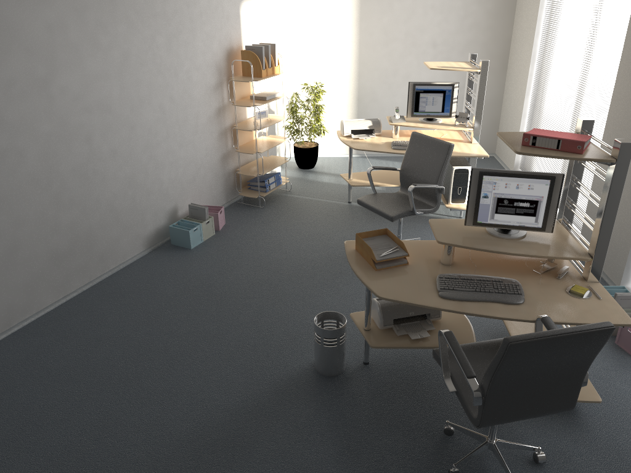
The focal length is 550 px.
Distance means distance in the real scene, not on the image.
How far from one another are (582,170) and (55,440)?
350cm

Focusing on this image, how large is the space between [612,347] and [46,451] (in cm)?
366

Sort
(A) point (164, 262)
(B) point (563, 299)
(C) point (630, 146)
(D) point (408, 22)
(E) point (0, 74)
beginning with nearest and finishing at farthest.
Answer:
(C) point (630, 146)
(B) point (563, 299)
(E) point (0, 74)
(A) point (164, 262)
(D) point (408, 22)

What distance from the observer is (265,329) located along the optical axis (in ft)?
13.2

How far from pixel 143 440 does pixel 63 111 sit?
2.47 metres

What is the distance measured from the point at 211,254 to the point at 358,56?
3.57 metres

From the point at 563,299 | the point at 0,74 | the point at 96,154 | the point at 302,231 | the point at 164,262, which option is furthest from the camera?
the point at 302,231

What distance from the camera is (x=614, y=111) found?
4.50 m

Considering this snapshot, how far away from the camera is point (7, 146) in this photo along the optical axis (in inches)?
146

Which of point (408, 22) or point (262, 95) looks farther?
point (408, 22)

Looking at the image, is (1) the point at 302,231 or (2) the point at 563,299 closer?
(2) the point at 563,299

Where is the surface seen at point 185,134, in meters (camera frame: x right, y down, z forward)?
(-1.26, -0.99, 5.31)

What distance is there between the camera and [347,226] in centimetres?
560

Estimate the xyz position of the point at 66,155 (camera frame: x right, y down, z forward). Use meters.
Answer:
(-1.89, -0.62, 4.16)

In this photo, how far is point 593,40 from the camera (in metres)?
4.98

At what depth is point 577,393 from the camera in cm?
253

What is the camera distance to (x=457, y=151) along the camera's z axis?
545 centimetres

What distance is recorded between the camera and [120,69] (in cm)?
444

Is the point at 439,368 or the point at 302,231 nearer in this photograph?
the point at 439,368

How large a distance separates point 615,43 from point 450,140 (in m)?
1.72

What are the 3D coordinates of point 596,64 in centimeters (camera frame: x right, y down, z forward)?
(253, -155, 492)

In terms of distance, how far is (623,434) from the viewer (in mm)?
3092

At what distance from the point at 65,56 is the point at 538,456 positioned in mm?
4042
